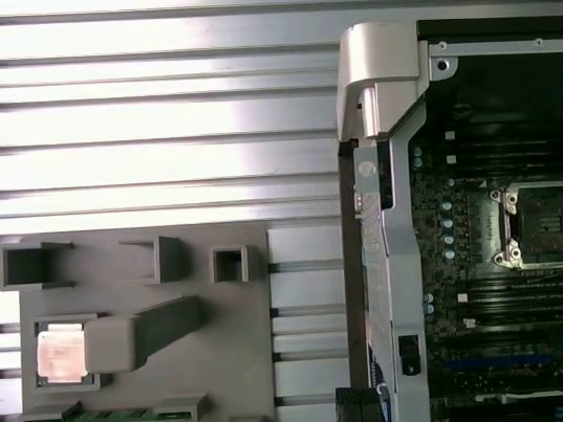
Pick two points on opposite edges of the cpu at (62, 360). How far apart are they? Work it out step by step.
Physical size ≈ 5.0 cm
Edge pixels: (62, 324), (62, 383)
Size in pixels = 383 - 324 = 59 px
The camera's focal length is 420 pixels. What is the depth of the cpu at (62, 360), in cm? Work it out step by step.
Distance from the camera = focal length · physical size / size in pixels = 420 · 5.0 / 59 = 35.6 cm
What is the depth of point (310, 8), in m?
0.382
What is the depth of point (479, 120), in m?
0.358
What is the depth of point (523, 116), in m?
0.352
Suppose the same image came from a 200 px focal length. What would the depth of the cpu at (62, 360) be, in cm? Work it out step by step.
Distance from the camera = focal length · physical size / size in pixels = 200 · 5.0 / 59 = 16.9 cm
